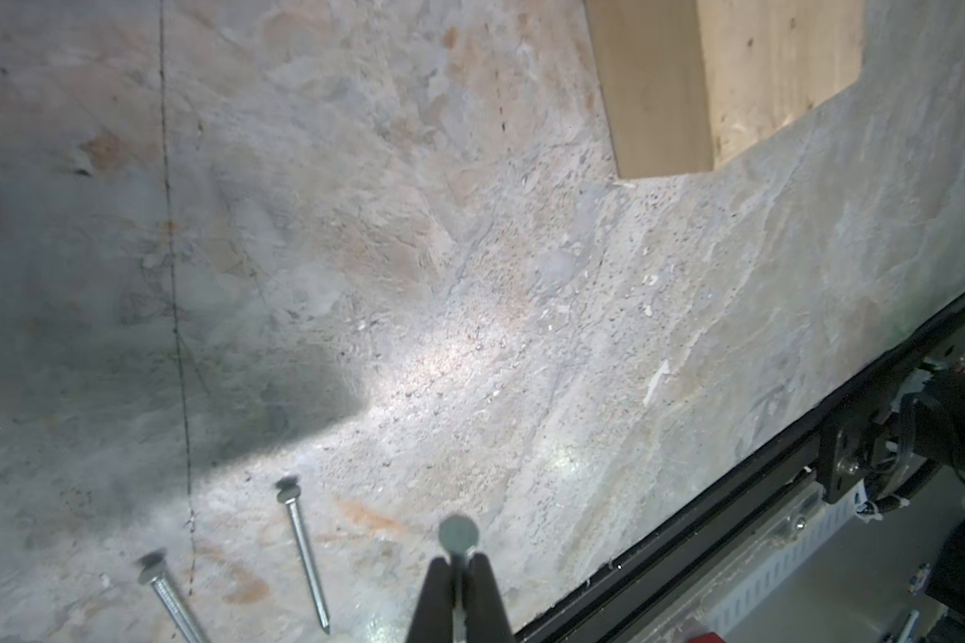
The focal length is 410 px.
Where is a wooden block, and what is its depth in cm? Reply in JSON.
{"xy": [726, 51], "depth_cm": 11.2}
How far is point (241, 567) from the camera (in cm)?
12.9
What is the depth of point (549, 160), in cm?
14.2
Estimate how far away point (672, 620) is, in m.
0.243
